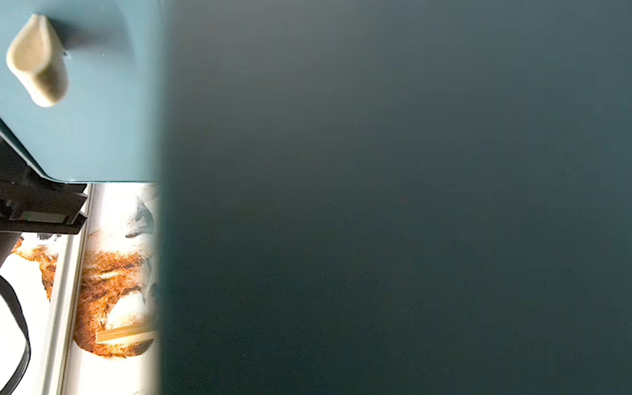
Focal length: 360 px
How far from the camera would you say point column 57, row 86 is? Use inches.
approximately 4.6 in
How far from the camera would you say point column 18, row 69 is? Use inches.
approximately 4.2 in
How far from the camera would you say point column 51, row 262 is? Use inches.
approximately 25.0 in
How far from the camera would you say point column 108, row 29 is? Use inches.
approximately 4.7 in
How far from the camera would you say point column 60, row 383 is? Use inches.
approximately 23.1 in
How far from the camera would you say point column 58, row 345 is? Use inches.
approximately 23.4 in
